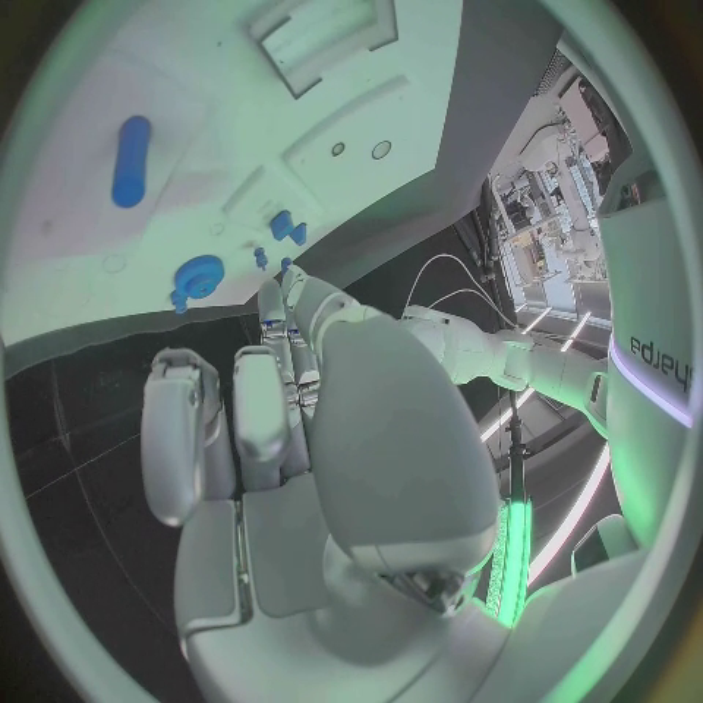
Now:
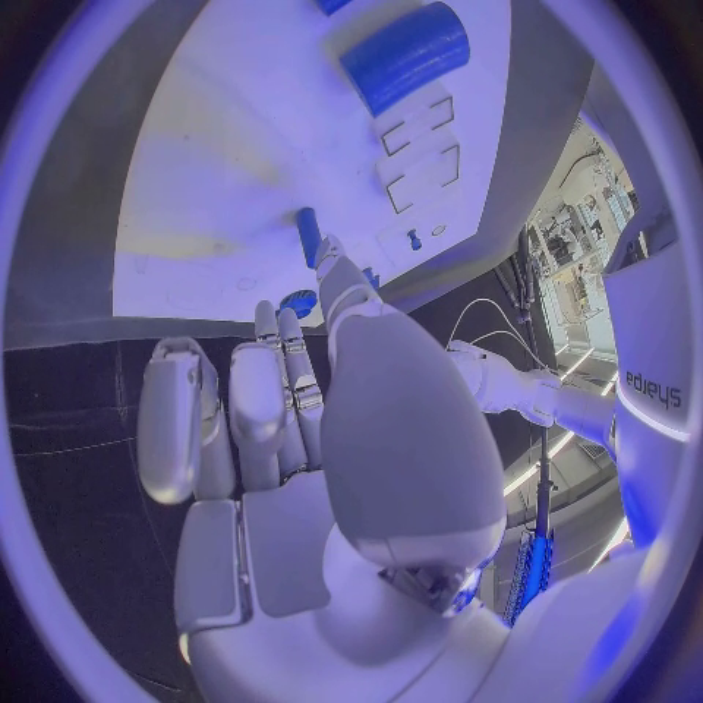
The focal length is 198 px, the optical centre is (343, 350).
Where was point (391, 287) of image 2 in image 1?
[332, 244]
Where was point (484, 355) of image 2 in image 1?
[446, 319]
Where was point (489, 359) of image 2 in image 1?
[453, 324]
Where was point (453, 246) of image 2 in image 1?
[405, 185]
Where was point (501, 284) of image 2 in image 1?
[462, 241]
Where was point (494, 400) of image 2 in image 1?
[461, 368]
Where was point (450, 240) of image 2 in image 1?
[400, 175]
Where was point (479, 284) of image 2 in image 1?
[436, 242]
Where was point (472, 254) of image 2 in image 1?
[429, 201]
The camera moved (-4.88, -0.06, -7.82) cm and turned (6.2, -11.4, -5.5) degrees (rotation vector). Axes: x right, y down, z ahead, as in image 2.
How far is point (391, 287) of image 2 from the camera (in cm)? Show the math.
Match in image 1: (332, 244)
Lens distortion: too large to triangulate
Depth by eye ≈ 41.0 cm
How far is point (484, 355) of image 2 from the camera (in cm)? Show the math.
Match in image 1: (446, 319)
Lens distortion: too large to triangulate
Depth by eye ≈ 36.1 cm
